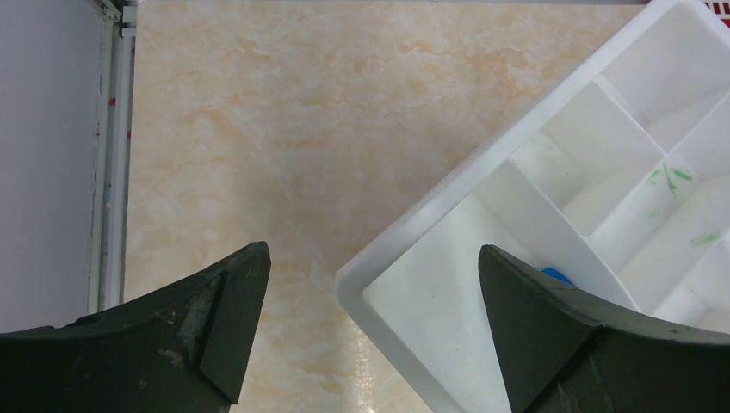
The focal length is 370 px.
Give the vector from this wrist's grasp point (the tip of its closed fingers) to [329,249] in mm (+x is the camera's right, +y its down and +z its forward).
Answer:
(-46, 28, 261)

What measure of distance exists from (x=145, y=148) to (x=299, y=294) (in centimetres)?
23.7

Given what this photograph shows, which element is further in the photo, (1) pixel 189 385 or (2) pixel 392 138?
(2) pixel 392 138

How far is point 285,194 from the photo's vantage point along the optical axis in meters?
0.416

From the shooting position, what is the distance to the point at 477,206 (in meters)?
0.220

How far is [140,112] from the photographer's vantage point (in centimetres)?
41.7

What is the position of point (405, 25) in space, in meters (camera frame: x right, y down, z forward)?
(0.044, -0.228, 0.466)

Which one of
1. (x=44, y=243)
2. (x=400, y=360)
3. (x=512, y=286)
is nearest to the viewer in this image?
(x=512, y=286)

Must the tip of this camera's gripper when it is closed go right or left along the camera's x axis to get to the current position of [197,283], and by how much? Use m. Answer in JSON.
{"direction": "left", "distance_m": 0.047}

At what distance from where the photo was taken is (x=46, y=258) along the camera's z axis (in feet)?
1.231

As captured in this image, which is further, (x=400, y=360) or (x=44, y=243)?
(x=44, y=243)

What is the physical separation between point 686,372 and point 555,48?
1.722ft

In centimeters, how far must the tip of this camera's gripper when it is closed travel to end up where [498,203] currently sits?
9.4

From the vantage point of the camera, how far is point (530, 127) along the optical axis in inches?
6.55

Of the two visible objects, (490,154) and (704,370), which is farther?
(490,154)

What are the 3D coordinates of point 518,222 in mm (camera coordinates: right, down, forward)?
(81, 9, 203)

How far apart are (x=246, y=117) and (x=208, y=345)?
0.373 metres

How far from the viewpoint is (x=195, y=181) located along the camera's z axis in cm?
41.0

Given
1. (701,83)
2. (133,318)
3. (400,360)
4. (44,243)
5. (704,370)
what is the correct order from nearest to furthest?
(704,370), (133,318), (400,360), (701,83), (44,243)

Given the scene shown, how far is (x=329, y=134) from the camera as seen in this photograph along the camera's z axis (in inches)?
17.03

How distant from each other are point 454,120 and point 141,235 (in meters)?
0.377

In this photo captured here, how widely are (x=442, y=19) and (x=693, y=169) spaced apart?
341mm

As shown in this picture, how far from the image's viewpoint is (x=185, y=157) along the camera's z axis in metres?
0.413

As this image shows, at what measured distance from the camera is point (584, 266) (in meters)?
0.182

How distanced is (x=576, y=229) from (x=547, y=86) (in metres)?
0.363

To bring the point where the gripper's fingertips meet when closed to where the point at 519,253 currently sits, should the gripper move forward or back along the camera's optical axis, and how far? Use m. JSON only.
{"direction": "forward", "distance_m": 0.068}

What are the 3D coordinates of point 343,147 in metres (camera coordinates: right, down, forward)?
(-0.032, -0.068, 0.432)
